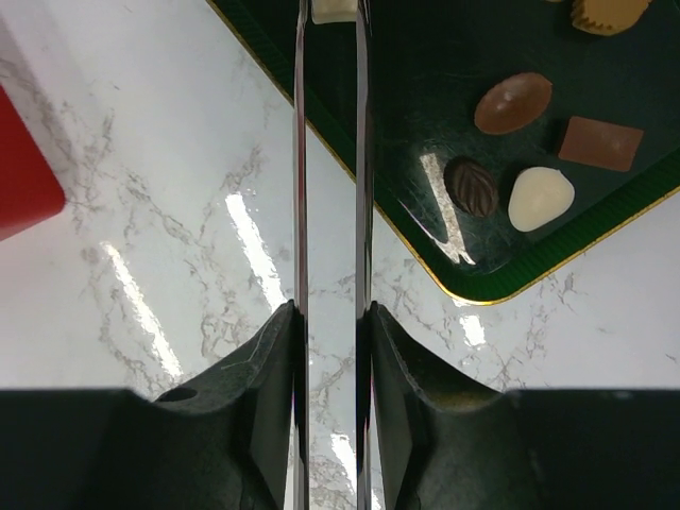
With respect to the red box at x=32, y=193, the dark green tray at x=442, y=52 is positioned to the right in the frame.
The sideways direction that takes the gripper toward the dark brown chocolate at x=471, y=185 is right.
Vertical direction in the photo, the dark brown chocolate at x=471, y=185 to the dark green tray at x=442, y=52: up.
